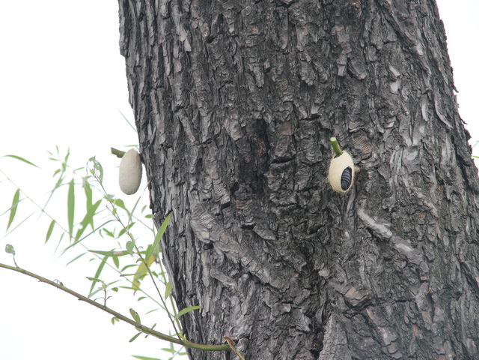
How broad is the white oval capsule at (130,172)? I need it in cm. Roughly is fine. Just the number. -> 2
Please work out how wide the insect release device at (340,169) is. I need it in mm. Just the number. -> 26
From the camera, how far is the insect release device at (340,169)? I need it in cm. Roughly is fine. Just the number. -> 68
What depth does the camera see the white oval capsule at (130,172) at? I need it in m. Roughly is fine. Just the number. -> 0.77
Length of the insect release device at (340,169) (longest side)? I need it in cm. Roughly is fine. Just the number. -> 5
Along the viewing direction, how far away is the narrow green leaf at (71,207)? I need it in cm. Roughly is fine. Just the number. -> 73
